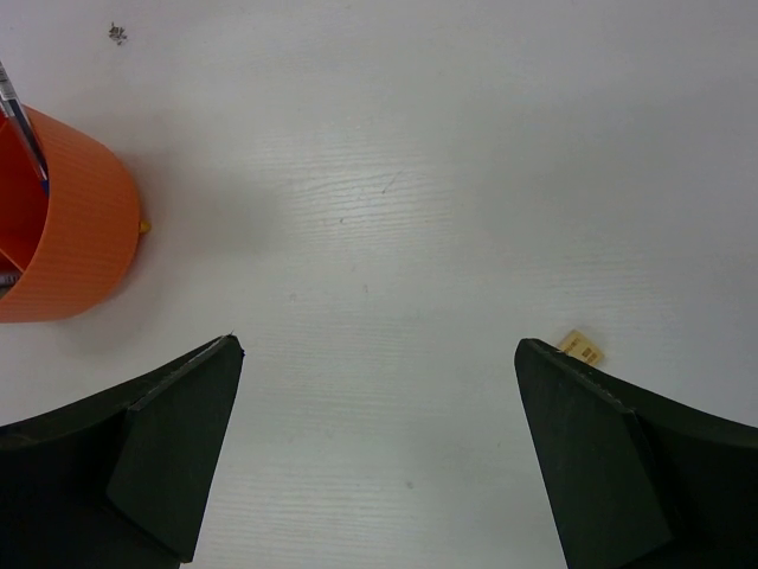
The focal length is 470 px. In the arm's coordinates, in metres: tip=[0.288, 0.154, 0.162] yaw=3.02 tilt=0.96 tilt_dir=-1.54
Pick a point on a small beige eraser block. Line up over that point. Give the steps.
Small beige eraser block: at (577, 346)
Where the gripper would land: (433, 335)
Gap right in the image: about 0.086 m
Gap up in the image: about -0.007 m
Image right, in the arm's axes = (cos(yaw), sin(yaw)) = (cos(3.02), sin(3.02)) = (-0.993, 0.121)
Image up, in the arm's axes = (-sin(yaw), cos(yaw)) = (-0.121, -0.993)
Move = gap right * image right + gap up * image up = 0.086 * (-0.993, 0.121) + (-0.007) * (-0.121, -0.993) = (-0.085, 0.017) m
Target = tip + move = (0.288, 0.154) + (-0.085, 0.017) = (0.203, 0.171) m
Length of the move = sqrt((-0.085)^2 + 0.017^2) = 0.087 m
Lined up before the move (within 0.02 m)? 0.087 >= 0.02, so no
